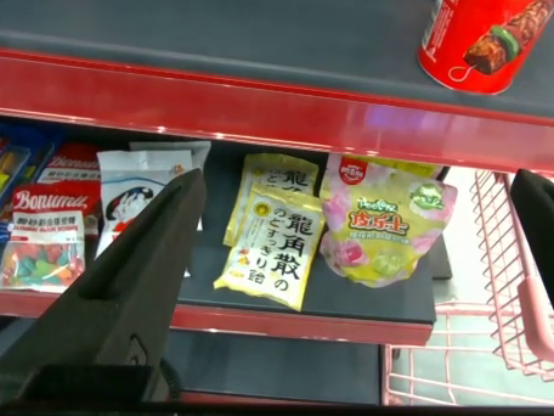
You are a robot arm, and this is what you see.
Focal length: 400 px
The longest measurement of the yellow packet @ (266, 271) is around 0.181 meters.
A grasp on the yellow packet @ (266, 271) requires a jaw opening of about 0.118 meters.
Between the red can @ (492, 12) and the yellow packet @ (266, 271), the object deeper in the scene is the yellow packet.
